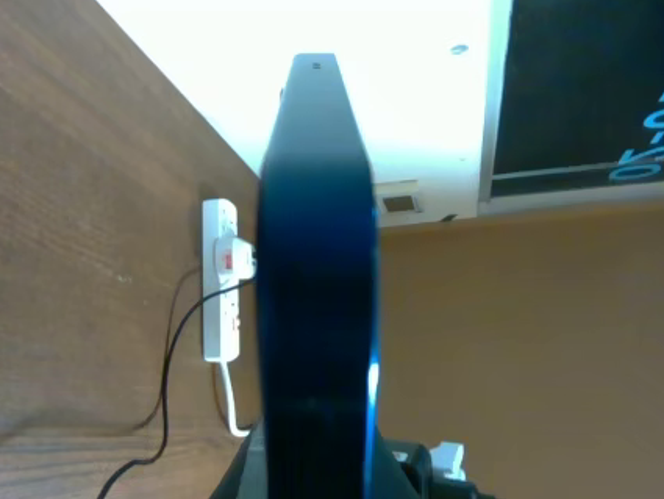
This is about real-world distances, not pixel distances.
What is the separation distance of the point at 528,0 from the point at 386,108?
20.6 cm

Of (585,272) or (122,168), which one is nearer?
(122,168)

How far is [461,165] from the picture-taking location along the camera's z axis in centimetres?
82.6

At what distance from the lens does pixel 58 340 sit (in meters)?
0.390

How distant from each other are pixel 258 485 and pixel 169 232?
0.522 m

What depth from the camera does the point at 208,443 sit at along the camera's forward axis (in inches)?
23.79

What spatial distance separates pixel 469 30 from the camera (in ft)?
1.738

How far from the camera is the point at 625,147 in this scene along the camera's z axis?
2.752ft

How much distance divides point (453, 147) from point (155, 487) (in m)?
0.597

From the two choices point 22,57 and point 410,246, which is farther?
point 410,246

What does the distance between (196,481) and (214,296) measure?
8.29 inches

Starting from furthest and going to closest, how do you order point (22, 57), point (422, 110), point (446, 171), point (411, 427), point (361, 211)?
point (411, 427)
point (446, 171)
point (422, 110)
point (22, 57)
point (361, 211)

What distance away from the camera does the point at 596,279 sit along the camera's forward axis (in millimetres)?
929

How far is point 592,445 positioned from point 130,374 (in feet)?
2.495

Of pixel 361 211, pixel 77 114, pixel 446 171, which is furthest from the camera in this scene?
pixel 446 171

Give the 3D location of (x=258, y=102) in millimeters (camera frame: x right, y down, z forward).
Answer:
(-93, -185, 636)

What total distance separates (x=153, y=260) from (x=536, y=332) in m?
0.700

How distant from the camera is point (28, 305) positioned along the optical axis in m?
0.365

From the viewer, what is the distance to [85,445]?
0.409 m

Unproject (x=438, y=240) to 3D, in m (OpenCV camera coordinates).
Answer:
(0.213, -0.019, 1.025)

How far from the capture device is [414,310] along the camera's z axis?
3.261 ft

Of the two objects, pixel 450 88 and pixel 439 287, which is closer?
pixel 450 88

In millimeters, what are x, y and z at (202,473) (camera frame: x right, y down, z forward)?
(-150, 258, 583)
